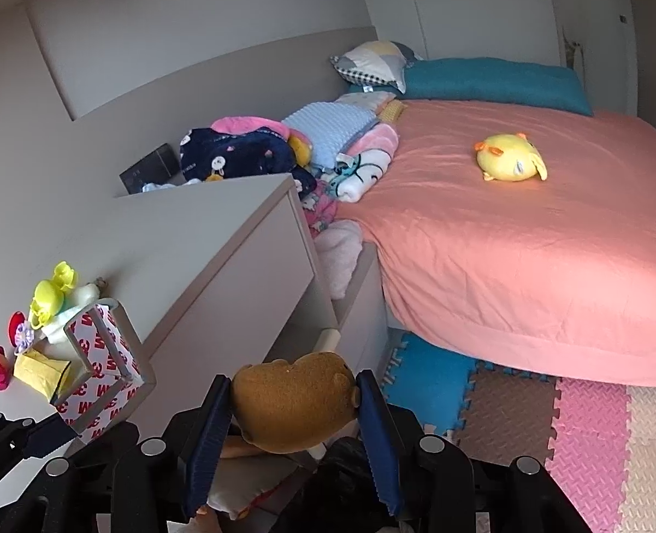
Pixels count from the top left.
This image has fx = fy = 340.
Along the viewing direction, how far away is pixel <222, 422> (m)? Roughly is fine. 0.10
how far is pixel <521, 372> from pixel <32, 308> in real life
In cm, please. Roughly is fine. 116
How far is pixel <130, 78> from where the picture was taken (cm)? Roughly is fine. 65
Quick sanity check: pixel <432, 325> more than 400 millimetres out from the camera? yes
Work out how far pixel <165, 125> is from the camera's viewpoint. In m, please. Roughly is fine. 0.77
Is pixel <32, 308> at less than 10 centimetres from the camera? no
